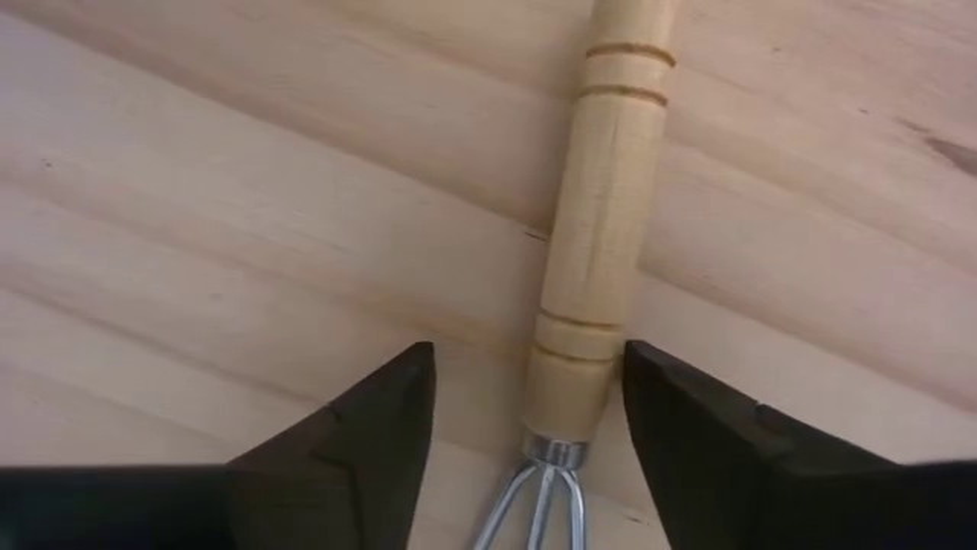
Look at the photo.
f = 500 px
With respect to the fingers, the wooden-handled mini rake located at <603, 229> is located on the right.
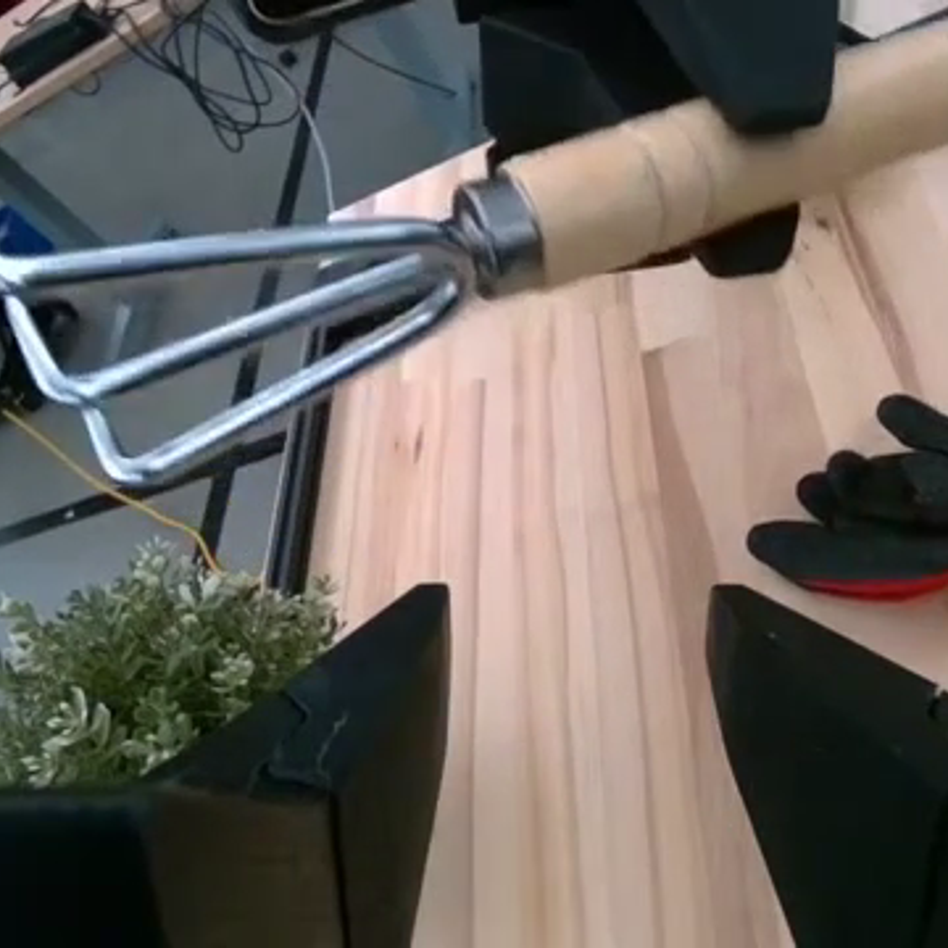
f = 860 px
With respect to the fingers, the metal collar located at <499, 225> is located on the left.
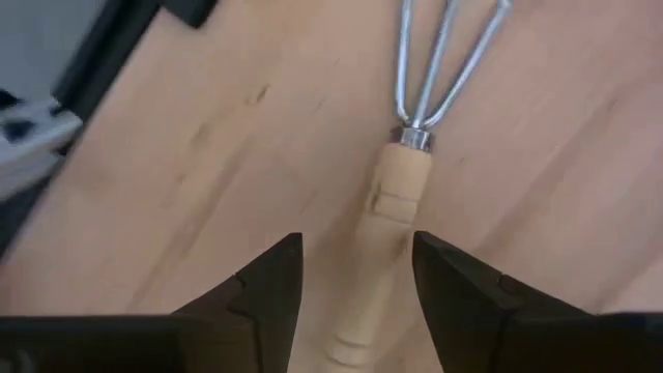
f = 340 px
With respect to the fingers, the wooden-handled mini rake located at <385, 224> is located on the right.
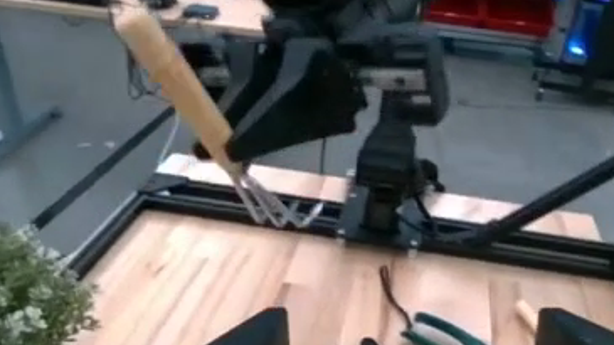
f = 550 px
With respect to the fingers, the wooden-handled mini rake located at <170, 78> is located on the left.
